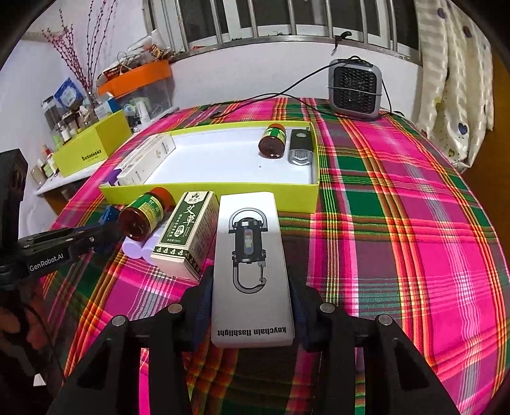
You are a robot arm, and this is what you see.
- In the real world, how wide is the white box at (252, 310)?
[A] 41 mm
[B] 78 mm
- A
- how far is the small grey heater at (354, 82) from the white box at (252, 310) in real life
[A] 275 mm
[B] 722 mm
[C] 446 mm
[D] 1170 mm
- C
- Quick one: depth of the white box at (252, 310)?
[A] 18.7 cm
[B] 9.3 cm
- B
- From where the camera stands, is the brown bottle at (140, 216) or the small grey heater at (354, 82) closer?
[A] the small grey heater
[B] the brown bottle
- B
